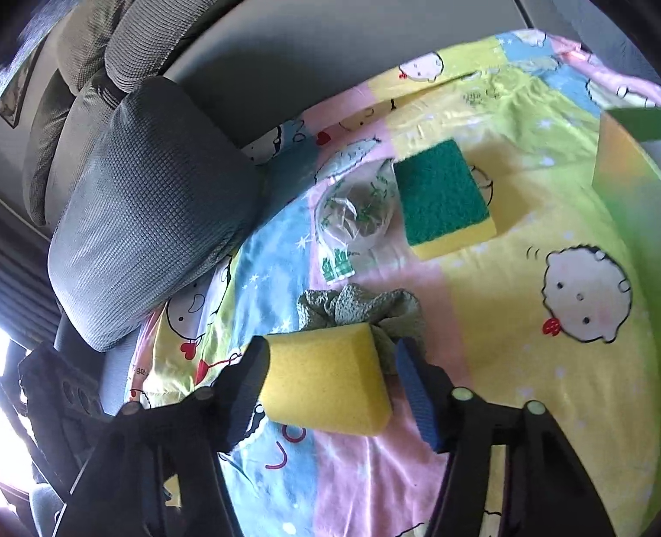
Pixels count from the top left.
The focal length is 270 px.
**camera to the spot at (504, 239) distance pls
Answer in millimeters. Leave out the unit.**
158

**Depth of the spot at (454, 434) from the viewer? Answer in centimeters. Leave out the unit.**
6.0

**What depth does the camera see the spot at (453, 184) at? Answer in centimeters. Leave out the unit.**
16.9

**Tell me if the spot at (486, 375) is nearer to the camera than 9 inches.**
yes

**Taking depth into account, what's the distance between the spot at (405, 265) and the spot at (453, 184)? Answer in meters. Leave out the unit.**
0.072

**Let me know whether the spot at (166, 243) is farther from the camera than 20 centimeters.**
yes

